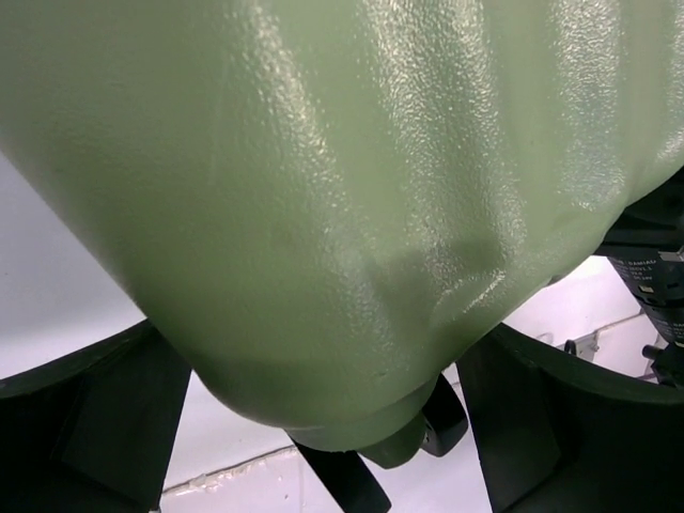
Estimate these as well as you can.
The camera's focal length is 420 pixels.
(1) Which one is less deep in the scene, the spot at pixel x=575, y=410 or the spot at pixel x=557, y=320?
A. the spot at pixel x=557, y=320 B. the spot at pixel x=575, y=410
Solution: B
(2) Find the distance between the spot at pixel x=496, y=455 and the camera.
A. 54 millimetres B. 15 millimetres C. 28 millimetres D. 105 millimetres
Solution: D
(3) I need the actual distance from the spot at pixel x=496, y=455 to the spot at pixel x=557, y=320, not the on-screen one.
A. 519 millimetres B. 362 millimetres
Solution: A
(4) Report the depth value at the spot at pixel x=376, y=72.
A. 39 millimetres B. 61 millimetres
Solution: B
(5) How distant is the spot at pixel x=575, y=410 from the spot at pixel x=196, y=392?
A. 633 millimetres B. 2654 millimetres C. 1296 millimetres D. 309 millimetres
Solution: D
